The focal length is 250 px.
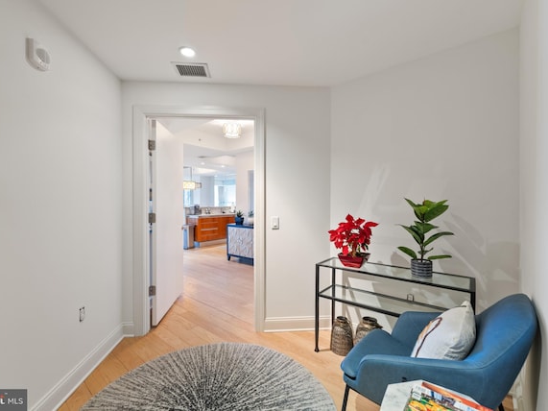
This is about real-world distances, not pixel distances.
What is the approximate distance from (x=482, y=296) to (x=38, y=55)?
10.2 feet

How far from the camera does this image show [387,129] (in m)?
2.13

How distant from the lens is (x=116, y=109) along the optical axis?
2.12m

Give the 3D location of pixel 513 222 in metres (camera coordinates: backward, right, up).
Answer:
(-1.64, 1.55, -0.11)

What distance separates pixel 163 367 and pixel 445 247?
2.28 meters

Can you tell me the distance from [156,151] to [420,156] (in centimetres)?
236

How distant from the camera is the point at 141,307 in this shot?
7.36ft

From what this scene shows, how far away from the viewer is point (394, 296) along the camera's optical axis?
6.85 ft

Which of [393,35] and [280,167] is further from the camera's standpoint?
[280,167]

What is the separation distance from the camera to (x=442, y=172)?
6.21 feet

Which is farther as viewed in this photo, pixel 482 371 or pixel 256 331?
pixel 256 331

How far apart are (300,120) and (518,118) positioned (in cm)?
153

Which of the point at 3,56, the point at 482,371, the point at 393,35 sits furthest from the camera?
the point at 393,35

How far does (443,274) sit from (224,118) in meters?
2.23

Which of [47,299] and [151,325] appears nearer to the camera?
[47,299]

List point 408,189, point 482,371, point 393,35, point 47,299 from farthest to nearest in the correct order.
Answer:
point 408,189 > point 393,35 > point 47,299 > point 482,371

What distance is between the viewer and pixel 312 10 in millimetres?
1451

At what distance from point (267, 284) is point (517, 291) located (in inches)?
71.1

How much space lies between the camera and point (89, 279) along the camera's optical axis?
1792mm

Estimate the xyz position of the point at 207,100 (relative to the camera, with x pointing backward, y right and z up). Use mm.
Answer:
(-2280, -621, 977)

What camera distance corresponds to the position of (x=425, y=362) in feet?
3.39

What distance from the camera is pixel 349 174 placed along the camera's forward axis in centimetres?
230

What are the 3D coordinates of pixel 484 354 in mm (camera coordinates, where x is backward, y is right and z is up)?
(-967, 801, -570)
